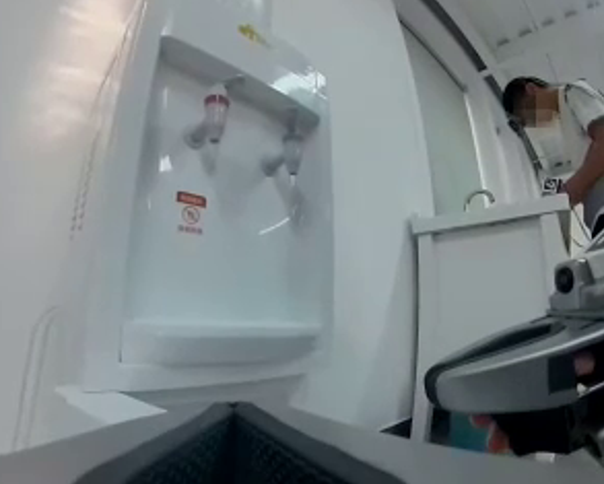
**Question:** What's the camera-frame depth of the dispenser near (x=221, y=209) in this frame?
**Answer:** 32.9 centimeters

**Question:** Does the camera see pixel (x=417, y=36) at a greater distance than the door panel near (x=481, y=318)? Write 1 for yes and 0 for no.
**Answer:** 1

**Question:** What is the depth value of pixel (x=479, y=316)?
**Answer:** 95.5 centimeters

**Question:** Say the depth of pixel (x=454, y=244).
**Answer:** 103.5 centimeters

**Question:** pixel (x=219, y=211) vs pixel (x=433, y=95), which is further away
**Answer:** Pixel (x=433, y=95)

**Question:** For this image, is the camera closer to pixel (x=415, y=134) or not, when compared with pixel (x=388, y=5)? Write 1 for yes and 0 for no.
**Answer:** 1

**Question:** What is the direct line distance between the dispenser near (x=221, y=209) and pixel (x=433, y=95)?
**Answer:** 228.5 centimeters

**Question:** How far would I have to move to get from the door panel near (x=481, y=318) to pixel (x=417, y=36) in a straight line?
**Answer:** 225.9 centimeters

